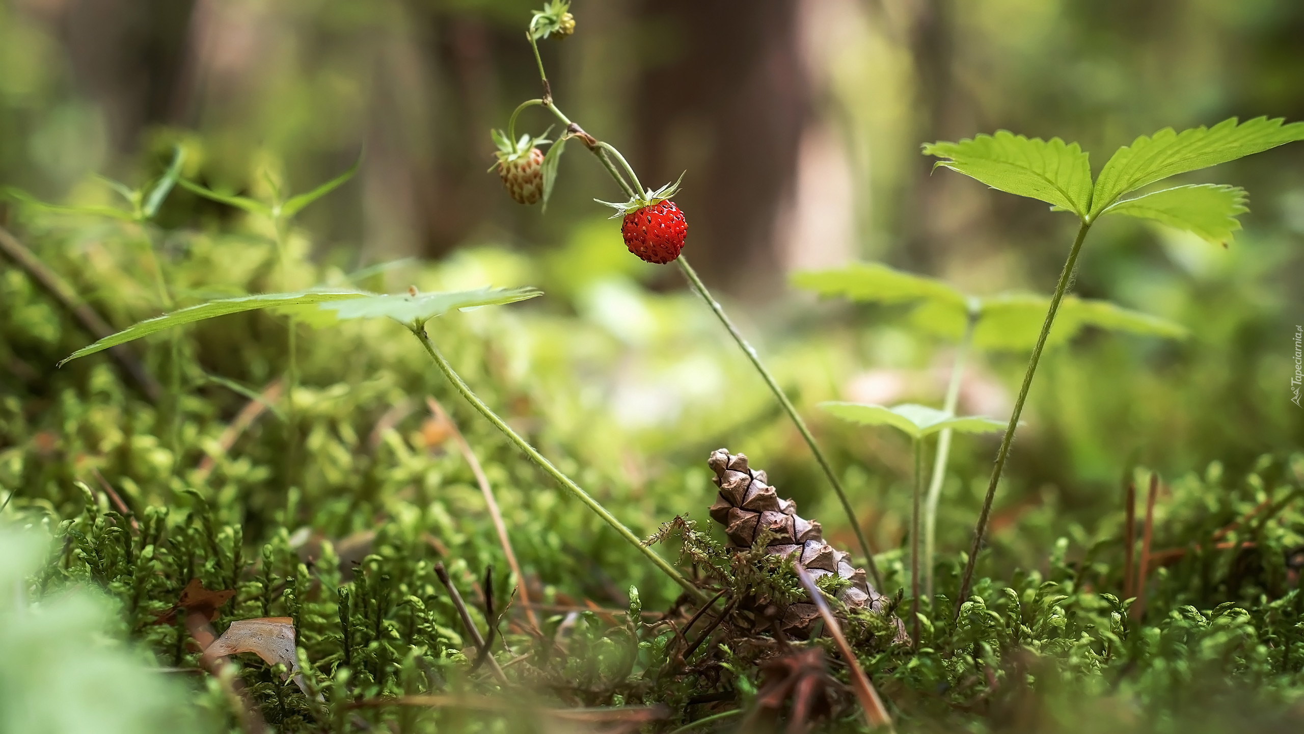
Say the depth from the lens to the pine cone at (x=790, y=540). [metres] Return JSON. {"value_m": 0.153}
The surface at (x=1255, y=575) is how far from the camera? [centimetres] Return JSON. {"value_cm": 18.9}
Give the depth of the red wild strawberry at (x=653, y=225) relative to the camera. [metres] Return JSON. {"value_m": 0.150}
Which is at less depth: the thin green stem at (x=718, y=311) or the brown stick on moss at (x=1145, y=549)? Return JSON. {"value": "thin green stem"}
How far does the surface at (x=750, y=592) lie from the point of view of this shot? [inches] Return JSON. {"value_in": 5.8}
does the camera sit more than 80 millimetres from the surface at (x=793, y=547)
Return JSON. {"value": true}
